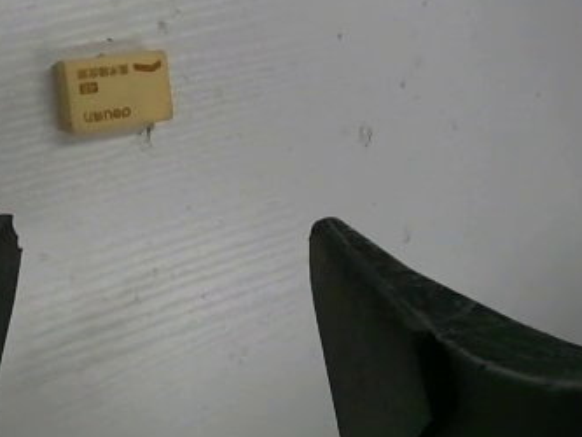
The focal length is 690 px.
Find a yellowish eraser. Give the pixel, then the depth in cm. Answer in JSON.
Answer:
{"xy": [114, 95], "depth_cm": 19.5}

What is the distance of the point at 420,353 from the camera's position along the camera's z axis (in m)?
0.084

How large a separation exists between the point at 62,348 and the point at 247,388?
0.238ft

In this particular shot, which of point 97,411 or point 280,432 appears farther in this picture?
point 280,432

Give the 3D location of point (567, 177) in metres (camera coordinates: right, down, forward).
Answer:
(0.126, -0.020, 0.337)

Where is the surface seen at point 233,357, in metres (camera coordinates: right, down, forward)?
(-0.021, 0.049, 0.248)

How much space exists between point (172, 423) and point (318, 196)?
9.6cm

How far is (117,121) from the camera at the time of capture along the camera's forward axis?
197 mm

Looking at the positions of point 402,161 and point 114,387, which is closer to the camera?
point 114,387

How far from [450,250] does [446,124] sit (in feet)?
0.173

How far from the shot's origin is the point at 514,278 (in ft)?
1.072

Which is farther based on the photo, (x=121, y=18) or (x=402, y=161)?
(x=402, y=161)

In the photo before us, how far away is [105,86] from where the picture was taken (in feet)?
0.634

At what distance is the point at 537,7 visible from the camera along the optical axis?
0.310m

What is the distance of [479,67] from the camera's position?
0.969 feet

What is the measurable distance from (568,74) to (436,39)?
8.4 cm

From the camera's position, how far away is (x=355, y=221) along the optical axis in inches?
10.63

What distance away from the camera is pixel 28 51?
19.0cm
